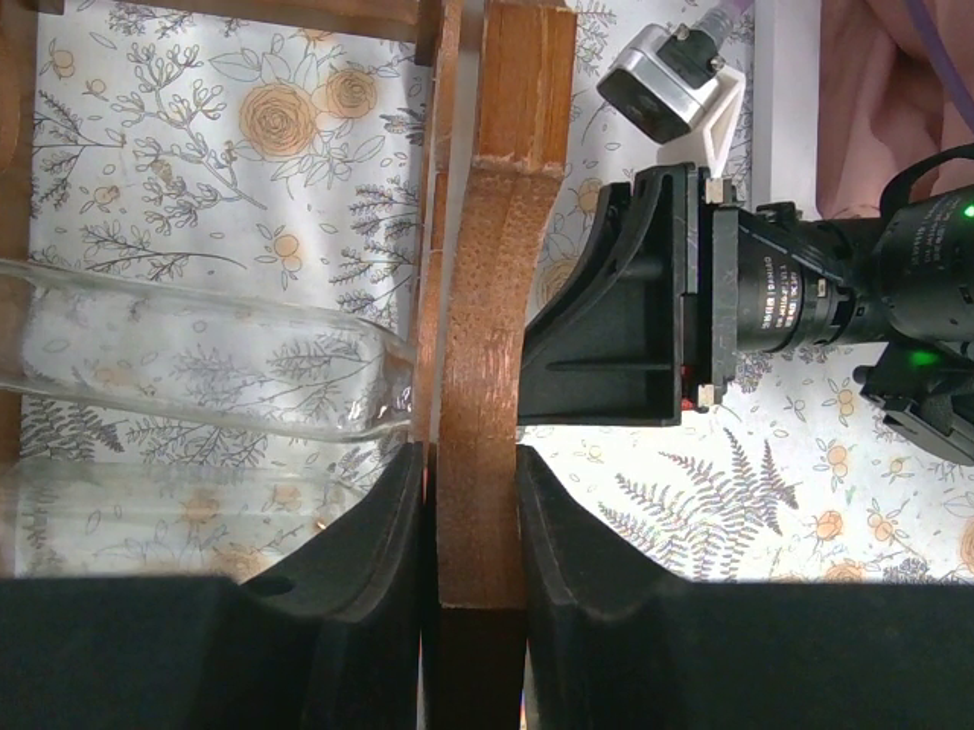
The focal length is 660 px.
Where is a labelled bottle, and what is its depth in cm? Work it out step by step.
Pixel: (90, 338)
Edge pixels: (140, 413), (160, 285)
Size in pixels = √((160 - 140)² + (413 - 285)²) = 130 px
True size ≈ 6.8 cm
Depth = focal length × true size / size in pixels = 660 × 6.8 / 130 = 34.5 cm
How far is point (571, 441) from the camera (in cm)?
37.9
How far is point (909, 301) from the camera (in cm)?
24.2
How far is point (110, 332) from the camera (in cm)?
33.7
